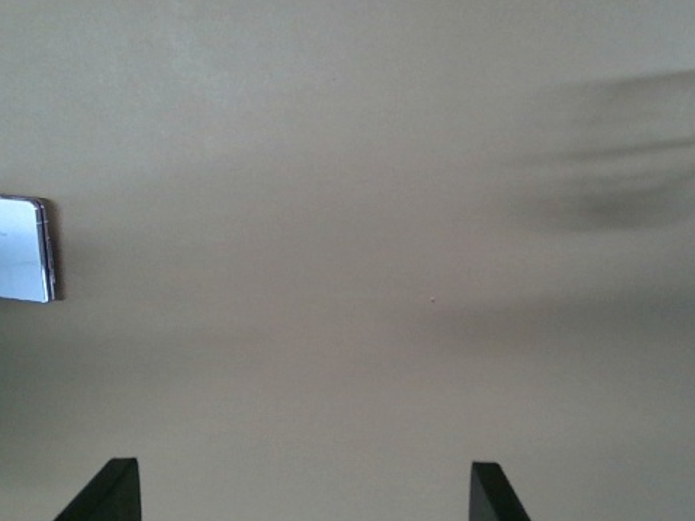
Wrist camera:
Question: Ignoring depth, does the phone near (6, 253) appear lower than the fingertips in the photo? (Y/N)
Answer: N

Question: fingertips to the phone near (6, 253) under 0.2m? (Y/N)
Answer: N

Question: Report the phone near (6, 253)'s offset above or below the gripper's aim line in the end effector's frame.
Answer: up: 0.040m

